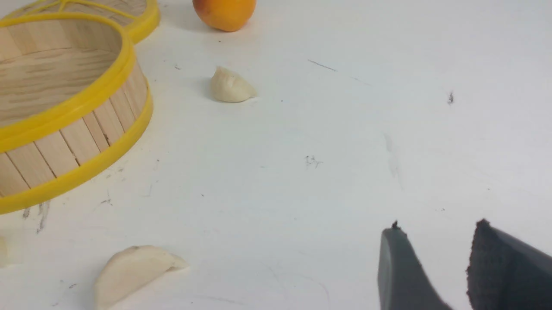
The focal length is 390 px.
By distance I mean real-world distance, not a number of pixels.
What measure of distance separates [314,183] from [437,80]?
0.599 ft

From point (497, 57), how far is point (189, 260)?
1.193 ft

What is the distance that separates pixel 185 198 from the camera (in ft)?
0.976

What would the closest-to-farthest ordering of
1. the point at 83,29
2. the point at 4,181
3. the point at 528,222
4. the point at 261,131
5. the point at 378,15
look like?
1. the point at 528,222
2. the point at 4,181
3. the point at 261,131
4. the point at 83,29
5. the point at 378,15

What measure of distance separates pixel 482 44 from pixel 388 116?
0.170m

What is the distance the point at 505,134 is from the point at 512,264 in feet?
0.890

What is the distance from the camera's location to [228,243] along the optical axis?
0.264 m

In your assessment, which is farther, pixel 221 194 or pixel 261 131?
pixel 261 131

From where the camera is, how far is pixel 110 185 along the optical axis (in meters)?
0.314

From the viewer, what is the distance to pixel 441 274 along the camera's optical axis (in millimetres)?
237

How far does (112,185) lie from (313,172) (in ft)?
0.526

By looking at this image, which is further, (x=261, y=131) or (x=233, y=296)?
(x=261, y=131)

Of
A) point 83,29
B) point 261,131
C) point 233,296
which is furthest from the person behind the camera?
point 83,29

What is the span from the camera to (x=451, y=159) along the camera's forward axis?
1.005 ft

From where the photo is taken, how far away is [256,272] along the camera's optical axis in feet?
0.810

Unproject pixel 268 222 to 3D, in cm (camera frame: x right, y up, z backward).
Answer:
(-1.1, -4.2, -27.5)

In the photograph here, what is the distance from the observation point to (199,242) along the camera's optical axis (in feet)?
0.877

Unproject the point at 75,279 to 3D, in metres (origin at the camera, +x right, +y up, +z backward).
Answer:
(-0.134, -0.076, -0.253)

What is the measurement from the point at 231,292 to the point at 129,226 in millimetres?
96

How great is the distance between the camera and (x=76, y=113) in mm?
290

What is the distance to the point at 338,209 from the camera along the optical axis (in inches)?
10.98

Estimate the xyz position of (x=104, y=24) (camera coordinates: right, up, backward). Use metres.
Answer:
(-0.180, 0.139, -0.394)

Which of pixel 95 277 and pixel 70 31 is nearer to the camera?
pixel 95 277
